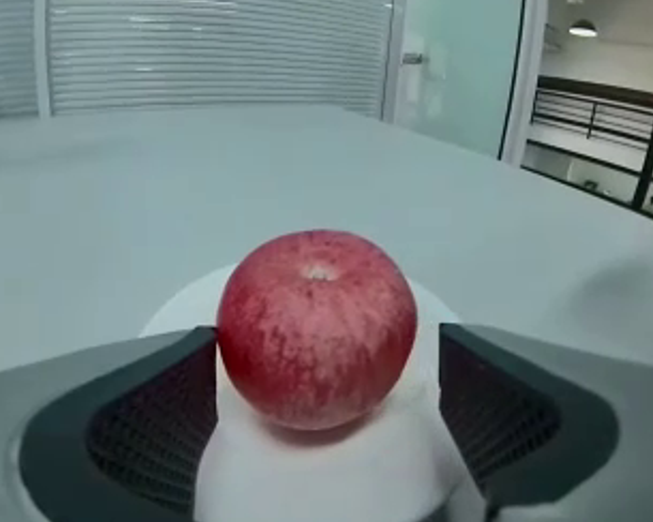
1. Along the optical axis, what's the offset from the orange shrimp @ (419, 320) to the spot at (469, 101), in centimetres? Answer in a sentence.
I can't see the orange shrimp here.
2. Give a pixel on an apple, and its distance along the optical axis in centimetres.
(317, 332), 9.1 cm
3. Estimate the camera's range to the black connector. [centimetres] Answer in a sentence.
I can't answer that: there isn't a black connector in the photo.
